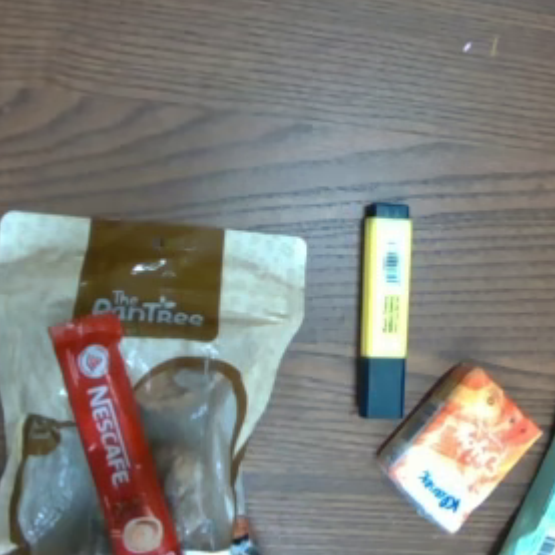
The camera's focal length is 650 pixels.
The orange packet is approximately 0.075 m in width.
